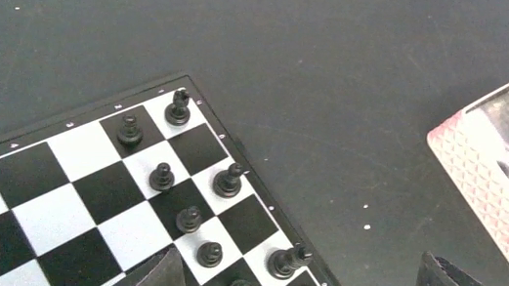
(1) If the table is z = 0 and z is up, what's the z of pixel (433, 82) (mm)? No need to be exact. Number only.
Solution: 0
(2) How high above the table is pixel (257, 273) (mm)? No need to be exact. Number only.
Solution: 17
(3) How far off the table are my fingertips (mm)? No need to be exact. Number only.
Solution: 171
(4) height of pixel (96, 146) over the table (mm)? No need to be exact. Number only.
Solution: 16
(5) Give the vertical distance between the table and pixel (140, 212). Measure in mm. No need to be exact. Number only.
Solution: 16
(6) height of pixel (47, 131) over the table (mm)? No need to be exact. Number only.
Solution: 16
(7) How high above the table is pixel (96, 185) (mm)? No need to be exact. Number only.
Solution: 16
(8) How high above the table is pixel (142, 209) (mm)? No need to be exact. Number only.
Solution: 17
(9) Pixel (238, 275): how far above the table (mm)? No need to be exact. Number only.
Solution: 17
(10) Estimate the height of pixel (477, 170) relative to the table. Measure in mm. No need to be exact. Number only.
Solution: 30
